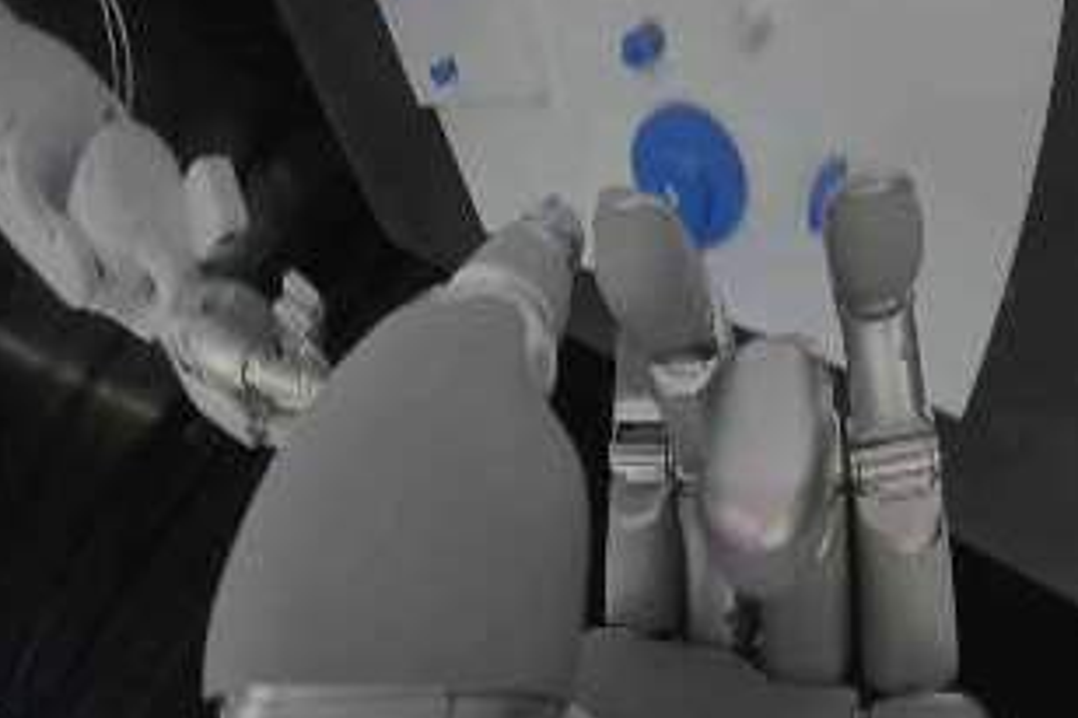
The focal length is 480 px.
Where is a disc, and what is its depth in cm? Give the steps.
Location: (684, 166)
Edge pixels: (643, 119), (744, 216)
Size in the image = √((744 - 643)² + (216 - 119)²) = 140 px
True size ≈ 5.9 cm
Distance from the camera = focal length × true size / size in the image = 480 × 5.9 / 140 = 20.2 cm
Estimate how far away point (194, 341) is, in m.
0.252
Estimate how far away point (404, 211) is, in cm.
54.3
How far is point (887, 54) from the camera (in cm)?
13.4
